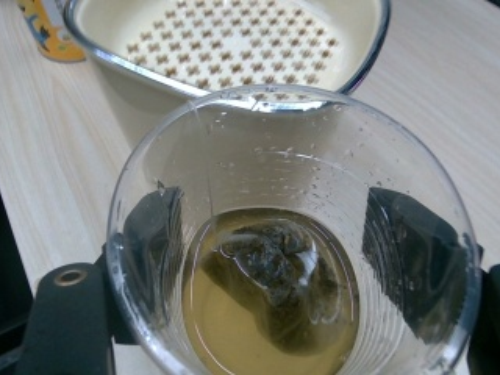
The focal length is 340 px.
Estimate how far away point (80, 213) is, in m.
0.240
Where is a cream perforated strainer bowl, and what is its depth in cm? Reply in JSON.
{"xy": [241, 39], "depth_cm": 19.1}
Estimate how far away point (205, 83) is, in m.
0.169
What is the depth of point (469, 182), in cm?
28.1
